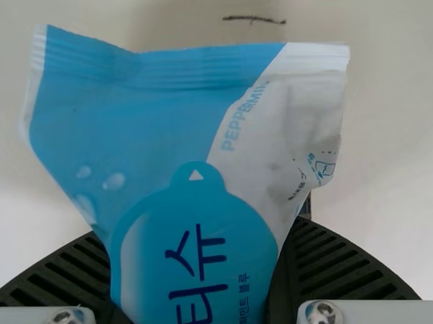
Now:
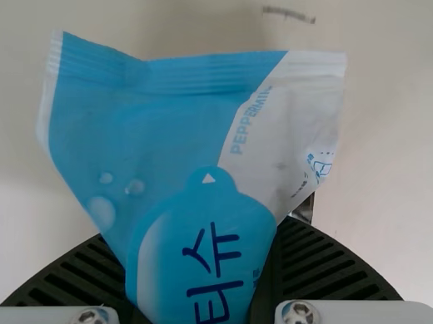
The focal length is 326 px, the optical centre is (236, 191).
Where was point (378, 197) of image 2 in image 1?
[392, 210]
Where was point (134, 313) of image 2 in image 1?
on the gripper
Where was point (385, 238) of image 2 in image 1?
[409, 256]
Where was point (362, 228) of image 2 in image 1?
[377, 247]
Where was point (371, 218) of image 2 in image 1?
[387, 235]
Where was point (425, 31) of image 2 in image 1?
[427, 11]
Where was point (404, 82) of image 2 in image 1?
[407, 75]
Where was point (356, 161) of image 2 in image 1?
[359, 172]
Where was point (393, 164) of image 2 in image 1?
[406, 172]
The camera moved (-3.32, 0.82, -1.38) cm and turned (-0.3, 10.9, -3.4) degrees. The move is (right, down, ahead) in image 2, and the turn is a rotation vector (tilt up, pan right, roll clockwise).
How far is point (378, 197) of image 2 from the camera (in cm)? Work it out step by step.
Match in image 1: (392, 210)
Lens distortion: small
With the camera's turn undone = (392, 210) rotated by (0.3, -10.9, 3.4) degrees = (320, 214)
Shift in x = 320 - 378 = -58 px
Pixels from centre = 320 - 236 = 84 px
Depth = (focal length · move right - pixels from centre · move ahead) / shift = (326 · (-3.32) - 84 · (-1.38)) / (-58) = (-1082.32 - (-115.92)) / (-58) = -966.4 / (-58) = 16.7 cm
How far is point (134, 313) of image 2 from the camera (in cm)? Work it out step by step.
Match in image 1: it moves with the camera, so can't triangulate
Estimated depth ≈ 7.6 cm
